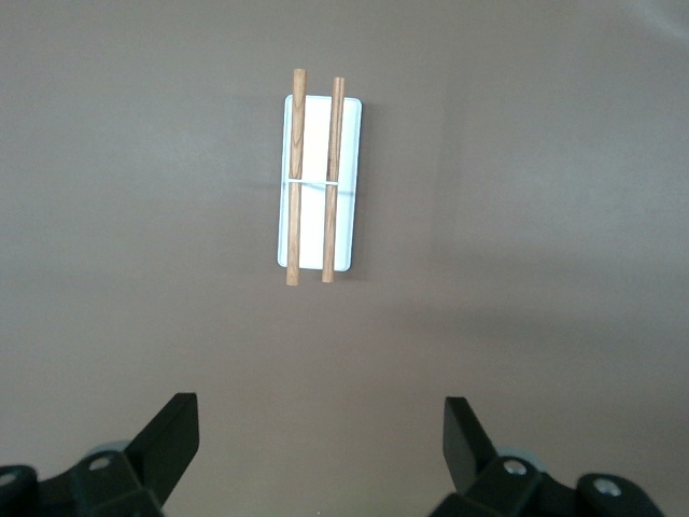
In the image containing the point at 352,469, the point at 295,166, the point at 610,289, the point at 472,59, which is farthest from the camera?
the point at 352,469

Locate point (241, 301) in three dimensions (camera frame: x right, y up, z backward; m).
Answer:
(-0.159, -0.057, -0.627)

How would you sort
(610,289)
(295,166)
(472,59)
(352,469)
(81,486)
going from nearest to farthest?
(81,486) → (295,166) → (472,59) → (610,289) → (352,469)

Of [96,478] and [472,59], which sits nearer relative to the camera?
[96,478]

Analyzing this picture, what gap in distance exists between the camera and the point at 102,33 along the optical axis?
57.7 cm

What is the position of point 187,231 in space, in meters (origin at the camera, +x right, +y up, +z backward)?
(-0.236, 0.047, -0.614)

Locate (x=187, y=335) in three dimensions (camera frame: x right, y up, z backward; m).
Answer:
(-0.245, -0.111, -0.637)

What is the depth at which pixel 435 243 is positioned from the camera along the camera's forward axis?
1.982ft

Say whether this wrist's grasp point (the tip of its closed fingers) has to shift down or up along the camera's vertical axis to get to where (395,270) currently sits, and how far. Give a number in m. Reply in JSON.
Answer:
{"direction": "up", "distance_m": 0.051}

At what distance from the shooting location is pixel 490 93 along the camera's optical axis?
0.572 metres

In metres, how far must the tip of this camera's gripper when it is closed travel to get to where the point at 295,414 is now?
0.520

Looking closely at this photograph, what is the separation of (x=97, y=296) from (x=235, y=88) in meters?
0.374

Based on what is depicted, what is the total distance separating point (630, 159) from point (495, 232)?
20.8 cm

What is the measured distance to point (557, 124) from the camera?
1.883 ft

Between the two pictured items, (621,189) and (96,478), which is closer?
(96,478)

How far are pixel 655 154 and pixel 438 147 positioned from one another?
299 mm

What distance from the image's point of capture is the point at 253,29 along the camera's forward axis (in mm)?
571

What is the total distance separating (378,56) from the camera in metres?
0.570

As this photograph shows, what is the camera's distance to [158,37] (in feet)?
1.890

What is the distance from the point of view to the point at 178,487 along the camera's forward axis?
0.675 meters

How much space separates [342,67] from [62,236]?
48.1 cm

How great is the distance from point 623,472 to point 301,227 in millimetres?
622

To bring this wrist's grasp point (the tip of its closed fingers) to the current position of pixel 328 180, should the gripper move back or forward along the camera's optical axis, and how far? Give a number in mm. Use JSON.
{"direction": "forward", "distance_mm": 333}

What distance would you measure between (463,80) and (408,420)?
505 millimetres

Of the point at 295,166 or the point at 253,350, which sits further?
the point at 253,350

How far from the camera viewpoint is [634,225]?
58.9 centimetres

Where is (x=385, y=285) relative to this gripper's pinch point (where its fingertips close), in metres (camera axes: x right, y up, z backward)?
(0.066, 0.029, -0.452)
